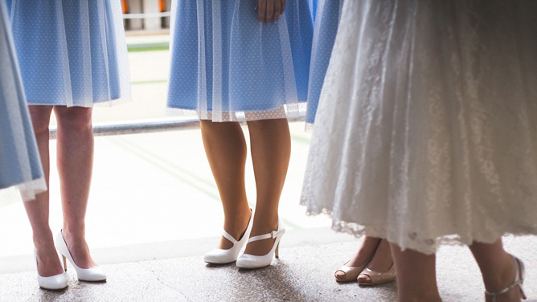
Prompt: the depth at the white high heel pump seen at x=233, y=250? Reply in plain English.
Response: From the lens, the white high heel pump seen at x=233, y=250 is about 127.5 in away.

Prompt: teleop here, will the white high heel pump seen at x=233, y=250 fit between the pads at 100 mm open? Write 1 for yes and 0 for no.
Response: 1

